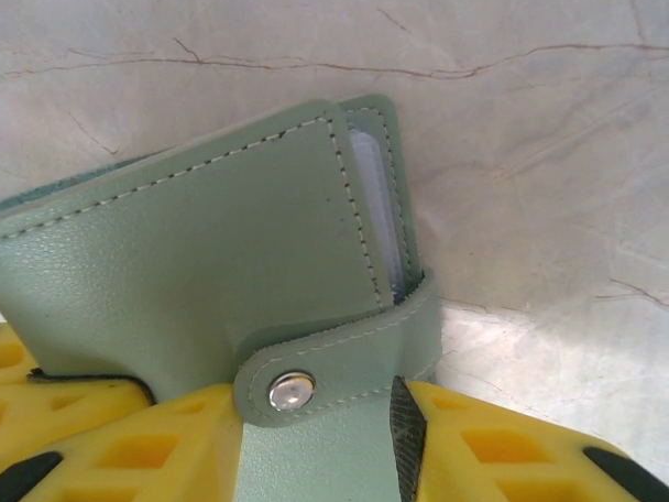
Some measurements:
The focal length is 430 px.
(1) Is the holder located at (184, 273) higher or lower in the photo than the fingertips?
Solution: higher
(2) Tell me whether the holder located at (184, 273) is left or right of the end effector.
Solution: left
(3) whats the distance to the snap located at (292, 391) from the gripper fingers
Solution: about 8 millimetres
